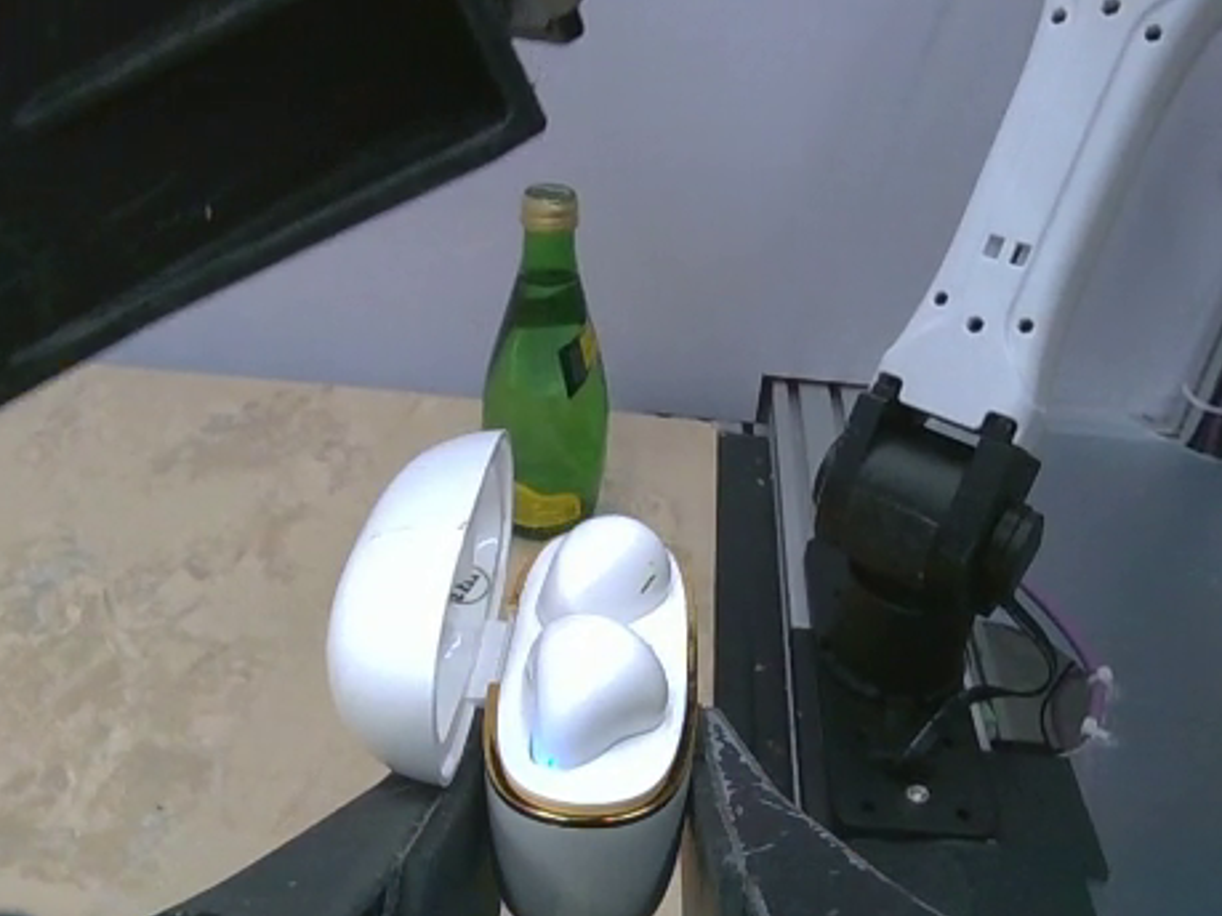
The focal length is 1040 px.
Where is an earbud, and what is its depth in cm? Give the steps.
Position in the image: (595, 677)
Endpoints: (528, 692), (666, 692)
Size in the image = 666 - 528 = 138 px
Actual size ≈ 1.5 cm
Depth = focal length · actual size / size in the image = 1040 · 1.5 / 138 = 11.3 cm
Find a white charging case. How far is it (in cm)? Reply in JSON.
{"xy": [424, 645], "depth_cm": 9.8}
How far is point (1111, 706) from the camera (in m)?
0.499
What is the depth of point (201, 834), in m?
0.413
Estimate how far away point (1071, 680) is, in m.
0.503
